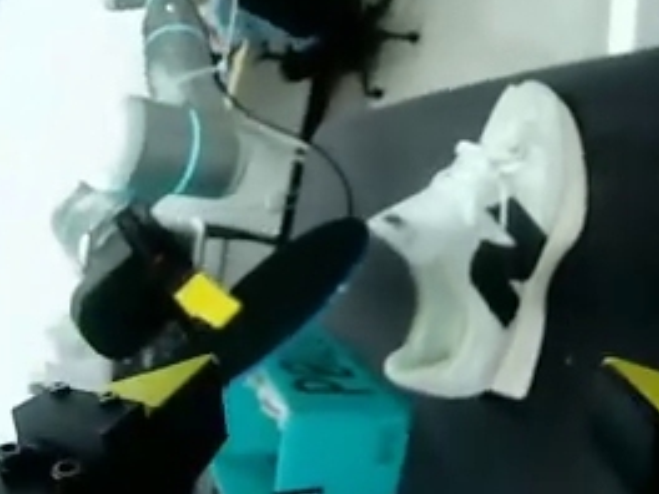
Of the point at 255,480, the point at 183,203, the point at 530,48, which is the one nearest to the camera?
the point at 255,480

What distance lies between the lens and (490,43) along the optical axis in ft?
6.007

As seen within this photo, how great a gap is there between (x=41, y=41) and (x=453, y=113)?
318.9cm

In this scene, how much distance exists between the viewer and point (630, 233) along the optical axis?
35.9 centimetres

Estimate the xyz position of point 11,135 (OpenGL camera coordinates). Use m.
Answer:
(-2.061, 0.609, -2.879)

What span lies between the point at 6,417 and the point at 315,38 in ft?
10.766

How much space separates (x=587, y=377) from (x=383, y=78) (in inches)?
99.02

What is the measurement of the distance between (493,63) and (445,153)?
1.381m

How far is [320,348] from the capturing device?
80.3cm

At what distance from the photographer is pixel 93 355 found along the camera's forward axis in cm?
289.0

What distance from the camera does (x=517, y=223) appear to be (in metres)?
0.408

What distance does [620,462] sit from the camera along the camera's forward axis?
8.9cm

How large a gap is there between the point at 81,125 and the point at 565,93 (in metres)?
3.203

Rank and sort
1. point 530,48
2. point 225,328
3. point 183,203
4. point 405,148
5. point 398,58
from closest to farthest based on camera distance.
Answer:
1. point 225,328
2. point 405,148
3. point 530,48
4. point 398,58
5. point 183,203

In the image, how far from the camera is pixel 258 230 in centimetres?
351.3

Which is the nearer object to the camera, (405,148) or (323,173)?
(405,148)

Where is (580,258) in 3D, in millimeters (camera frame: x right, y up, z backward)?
(207, -14, -405)

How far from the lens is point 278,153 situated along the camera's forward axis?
3479mm

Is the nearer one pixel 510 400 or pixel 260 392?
pixel 510 400

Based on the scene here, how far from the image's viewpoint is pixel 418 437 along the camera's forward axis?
0.590 metres

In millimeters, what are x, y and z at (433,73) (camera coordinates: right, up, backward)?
(449, 761, -2198)

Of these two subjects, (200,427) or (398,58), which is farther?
(398,58)

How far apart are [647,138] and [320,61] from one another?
2.627 metres
